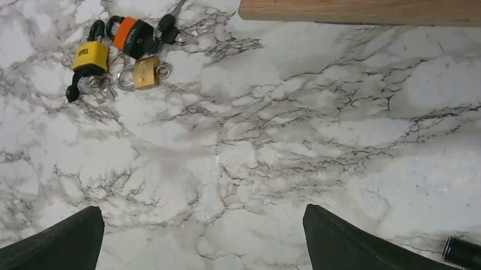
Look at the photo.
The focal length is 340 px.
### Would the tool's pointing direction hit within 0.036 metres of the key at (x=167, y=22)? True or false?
false

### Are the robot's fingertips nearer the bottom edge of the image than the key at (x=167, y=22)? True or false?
true

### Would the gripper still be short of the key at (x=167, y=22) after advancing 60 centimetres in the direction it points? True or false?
false

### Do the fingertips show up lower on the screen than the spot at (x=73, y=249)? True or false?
false

